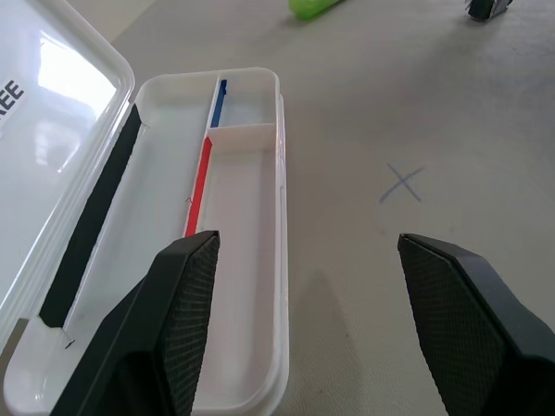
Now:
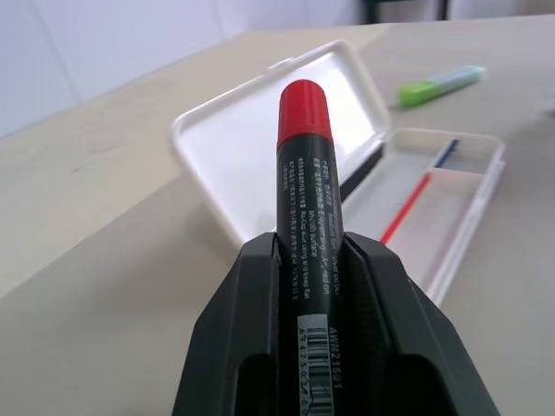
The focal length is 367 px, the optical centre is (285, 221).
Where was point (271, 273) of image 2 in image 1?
on the gripper
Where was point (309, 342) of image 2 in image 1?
moved
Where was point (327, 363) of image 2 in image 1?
moved
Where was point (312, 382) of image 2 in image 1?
moved
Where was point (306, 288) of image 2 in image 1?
moved
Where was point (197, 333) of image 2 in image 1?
on the gripper
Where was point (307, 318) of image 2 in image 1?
moved
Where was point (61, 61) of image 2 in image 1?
out of view
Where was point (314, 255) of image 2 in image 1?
moved
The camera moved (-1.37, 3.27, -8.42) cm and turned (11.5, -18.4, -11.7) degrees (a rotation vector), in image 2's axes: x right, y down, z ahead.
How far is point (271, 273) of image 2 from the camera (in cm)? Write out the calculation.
In image 1: it moves with the camera, so can't triangulate
Depth ≈ 6.9 cm
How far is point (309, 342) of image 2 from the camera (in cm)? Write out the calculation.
In image 1: it moved, so can't triangulate
Depth ≈ 7.0 cm
